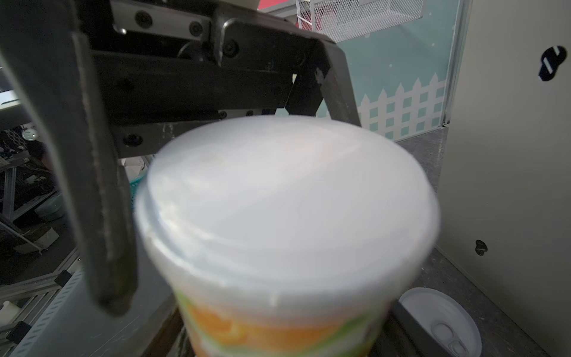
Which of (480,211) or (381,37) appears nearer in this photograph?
(480,211)

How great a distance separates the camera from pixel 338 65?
11.0 cm

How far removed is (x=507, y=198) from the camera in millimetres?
219

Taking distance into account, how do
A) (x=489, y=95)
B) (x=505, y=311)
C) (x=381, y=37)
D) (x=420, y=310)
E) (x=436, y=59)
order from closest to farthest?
(x=489, y=95) < (x=420, y=310) < (x=505, y=311) < (x=381, y=37) < (x=436, y=59)

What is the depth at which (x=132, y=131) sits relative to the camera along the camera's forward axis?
0.304ft

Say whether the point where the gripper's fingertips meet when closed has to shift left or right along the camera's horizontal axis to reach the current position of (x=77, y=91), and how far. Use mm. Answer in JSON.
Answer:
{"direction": "left", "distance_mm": 50}

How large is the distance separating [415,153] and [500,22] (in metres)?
0.46

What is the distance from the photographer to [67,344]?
375 millimetres

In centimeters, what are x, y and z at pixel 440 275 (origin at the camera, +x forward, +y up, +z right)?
(31.8, -15.8, 25.4)

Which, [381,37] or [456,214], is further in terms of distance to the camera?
[381,37]

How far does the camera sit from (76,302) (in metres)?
0.45

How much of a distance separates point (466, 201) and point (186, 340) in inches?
13.60

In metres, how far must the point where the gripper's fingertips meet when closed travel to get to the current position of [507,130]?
0.27

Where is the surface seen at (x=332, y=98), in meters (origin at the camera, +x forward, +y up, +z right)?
(0.107, 0.036, 0.028)

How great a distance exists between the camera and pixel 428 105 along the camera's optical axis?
2.307ft

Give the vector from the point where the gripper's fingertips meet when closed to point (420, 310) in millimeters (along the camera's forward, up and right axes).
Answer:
(145, -107, 169)

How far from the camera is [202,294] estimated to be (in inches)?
1.58

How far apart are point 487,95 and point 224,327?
29.9 centimetres

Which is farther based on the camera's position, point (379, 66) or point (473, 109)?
point (379, 66)

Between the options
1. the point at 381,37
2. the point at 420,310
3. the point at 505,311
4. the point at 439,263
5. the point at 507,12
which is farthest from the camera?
the point at 381,37

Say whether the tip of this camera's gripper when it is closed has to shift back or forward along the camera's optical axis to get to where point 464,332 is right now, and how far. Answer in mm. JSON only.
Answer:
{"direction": "forward", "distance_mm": 120}

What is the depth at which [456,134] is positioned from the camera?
0.25 metres

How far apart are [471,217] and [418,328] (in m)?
0.31

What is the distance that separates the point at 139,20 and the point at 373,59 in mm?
682

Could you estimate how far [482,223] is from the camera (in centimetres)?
25.6

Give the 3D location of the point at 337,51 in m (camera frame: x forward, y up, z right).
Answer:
(0.115, 0.064, 0.032)

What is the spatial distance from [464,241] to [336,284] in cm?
36.9
